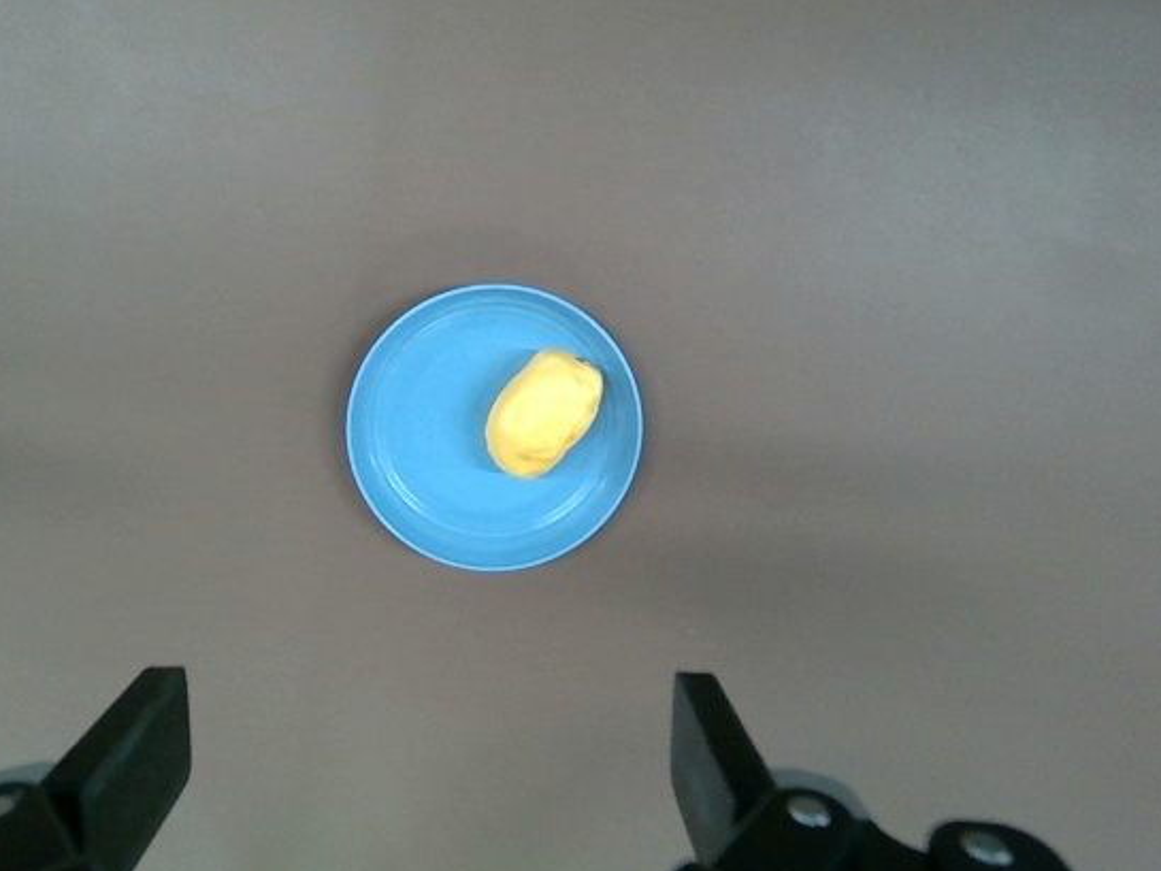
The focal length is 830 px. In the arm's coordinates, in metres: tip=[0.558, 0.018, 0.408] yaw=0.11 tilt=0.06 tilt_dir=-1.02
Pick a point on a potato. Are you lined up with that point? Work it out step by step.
Potato: pixel (546, 412)
Where the gripper would land: (454, 375)
Error right in the picture: about 0.058 m
Error up in the picture: about -0.019 m
Picture right, in the arm's axes = (cos(yaw), sin(yaw)) = (cos(0.11), sin(0.11)) = (0.994, 0.110)
Picture up, in the arm's axes = (-sin(yaw), cos(yaw)) = (-0.110, 0.994)
Move = error right * picture right + error up * picture up = 0.058 * (0.994, 0.110) + (-0.019) * (-0.110, 0.994) = (0.060, -0.013) m
New position = tip + move = (0.558, 0.018) + (0.060, -0.013) = (0.618, 0.005) m
Distance to move = sqrt(0.060^2 + (-0.013)^2) = 0.061 m
Lined up (within 0.02 m)? 0.061 >= 0.02, so no
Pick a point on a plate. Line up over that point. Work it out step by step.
Plate: pixel (427, 431)
Where the gripper would land: (454, 375)
Error right in the picture: about -0.019 m
Error up in the picture: about -0.038 m
Picture right, in the arm's axes = (cos(yaw), sin(yaw)) = (cos(0.11), sin(0.11)) = (0.994, 0.110)
Picture up, in the arm's axes = (-sin(yaw), cos(yaw)) = (-0.110, 0.994)
Move = error right * picture right + error up * picture up = -0.019 * (0.994, 0.110) + (-0.038) * (-0.110, 0.994) = (-0.015, -0.040) m
New position = tip + move = (0.558, 0.018) + (-0.015, -0.040) = (0.543, -0.022) m
Distance to move = sqrt((-0.015)^2 + (-0.040)^2) = 0.043 m
Lined up before moving (within 0.02 m)? 0.043 >= 0.02, so no
